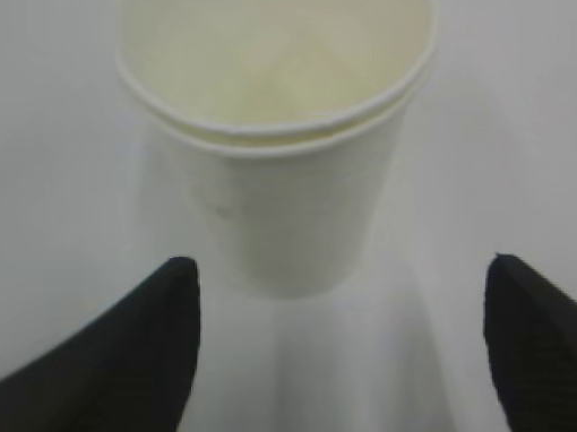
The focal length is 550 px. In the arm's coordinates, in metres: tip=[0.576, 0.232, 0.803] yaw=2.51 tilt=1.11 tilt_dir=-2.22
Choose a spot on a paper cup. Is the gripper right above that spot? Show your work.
Paper cup: pixel (277, 114)
Spot straight below the gripper: (332, 373)
Offset right in the image ≈ -0.020 m
Offset up in the image ≈ 0.070 m
Image right, in the arm's axes = (cos(yaw), sin(yaw)) = (cos(2.51), sin(2.51)) = (-0.807, 0.590)
Image up, in the arm's axes = (-sin(yaw), cos(yaw)) = (-0.590, -0.807)
Move = offset right · image right + offset up · image up = -0.020 · (-0.807, 0.590) + 0.070 · (-0.590, -0.807) = (-0.025, -0.068) m
Target = tip + move = (0.576, 0.232) + (-0.025, -0.068) = (0.551, 0.164) m
Length of the move = √((-0.025)² + (-0.068)²) = 0.072 m
Lined up (within 0.02 m)? 0.072 ≥ 0.02, so no
